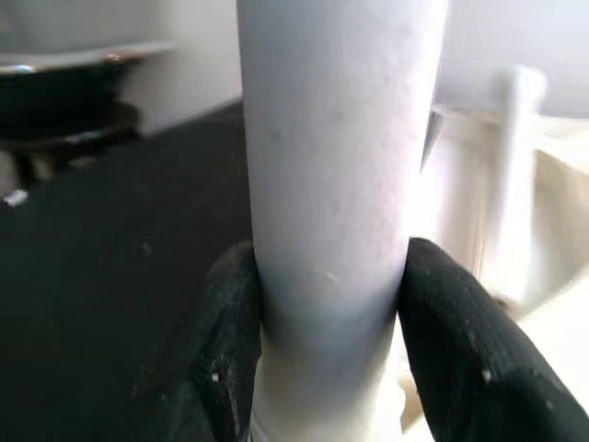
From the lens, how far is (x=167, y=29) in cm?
79.9

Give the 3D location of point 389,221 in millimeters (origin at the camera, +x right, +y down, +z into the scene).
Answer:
(17, 1, 68)

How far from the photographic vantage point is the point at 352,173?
2.51 inches

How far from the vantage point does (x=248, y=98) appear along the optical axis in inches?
2.66

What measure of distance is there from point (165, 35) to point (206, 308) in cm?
87.8

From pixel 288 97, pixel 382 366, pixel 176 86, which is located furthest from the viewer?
pixel 176 86

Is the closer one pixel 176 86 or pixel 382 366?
pixel 382 366

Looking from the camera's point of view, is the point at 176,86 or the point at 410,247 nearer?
the point at 410,247

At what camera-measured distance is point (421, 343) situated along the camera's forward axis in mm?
74

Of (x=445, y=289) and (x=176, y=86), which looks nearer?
(x=445, y=289)

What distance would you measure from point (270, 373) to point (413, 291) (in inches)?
1.58

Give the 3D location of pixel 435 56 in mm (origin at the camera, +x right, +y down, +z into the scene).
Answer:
(24, -27, 62)

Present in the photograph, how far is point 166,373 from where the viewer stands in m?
0.059

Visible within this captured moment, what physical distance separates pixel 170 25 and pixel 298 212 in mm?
879

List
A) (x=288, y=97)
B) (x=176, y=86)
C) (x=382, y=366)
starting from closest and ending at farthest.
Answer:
(x=288, y=97), (x=382, y=366), (x=176, y=86)

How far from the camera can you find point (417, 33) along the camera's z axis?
0.057 m

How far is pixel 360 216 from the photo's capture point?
0.218 ft

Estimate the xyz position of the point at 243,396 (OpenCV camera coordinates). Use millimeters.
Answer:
(-10, 34, 70)

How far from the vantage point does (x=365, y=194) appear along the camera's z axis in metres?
0.065

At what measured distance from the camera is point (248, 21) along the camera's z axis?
0.062 m

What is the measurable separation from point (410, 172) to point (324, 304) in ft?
0.100

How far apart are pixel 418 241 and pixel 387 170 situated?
0.027 m
